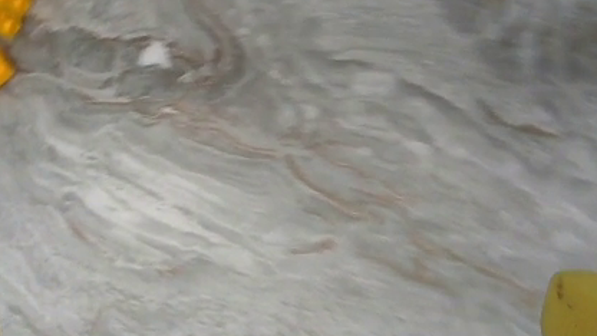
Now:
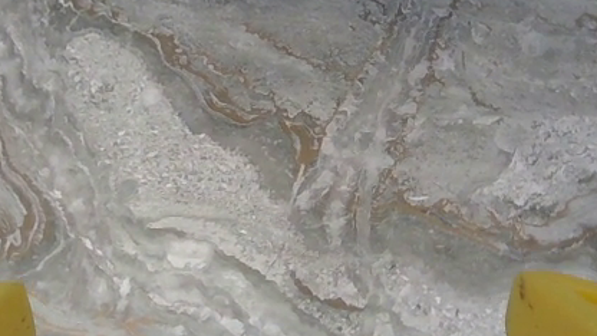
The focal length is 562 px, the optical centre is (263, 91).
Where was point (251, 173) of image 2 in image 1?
[436, 7]
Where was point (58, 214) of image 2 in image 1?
[245, 48]
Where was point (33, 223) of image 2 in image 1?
[222, 56]
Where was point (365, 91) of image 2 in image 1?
out of view
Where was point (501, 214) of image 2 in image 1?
out of view
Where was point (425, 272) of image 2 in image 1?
out of view
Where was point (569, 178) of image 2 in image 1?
out of view
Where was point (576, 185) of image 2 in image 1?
out of view
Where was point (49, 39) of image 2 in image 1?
out of view
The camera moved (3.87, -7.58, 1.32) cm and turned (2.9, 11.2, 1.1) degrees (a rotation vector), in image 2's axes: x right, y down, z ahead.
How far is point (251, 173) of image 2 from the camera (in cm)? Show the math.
Match in image 1: (436, 7)
Lens distortion: small
Corrected for the turn = (436, 7) rotated by (-2.9, -11.2, -1.1) degrees = (319, 37)
Shift in y = 37 - 173 = -136 px
Pixels from centre = 37 - 91 = -54 px
Depth = (focal length * move down - pixels from centre * move ahead) / shift = (562 * (-7.58) - (-54) * 1.32) / (-136) = (-4259.96 - (-71.28)) / (-136) = -4188.68 / (-136) = 30.8 cm
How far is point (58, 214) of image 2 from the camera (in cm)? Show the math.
Match in image 1: (245, 48)
Lens distortion: small
Corrected for the turn = (245, 48) rotated by (-2.9, -11.2, -1.1) degrees = (132, 77)
Shift in y = 77 - 214 = -137 px
Pixels from centre = 77 - 91 = -14 px
Depth = (focal length * move down - pixels from centre * move ahead) / shift = (562 * (-7.58) - (-14) * 1.32) / (-137) = (-4259.96 - (-18.48)) / (-137) = -4241.48 / (-137) = 31.0 cm
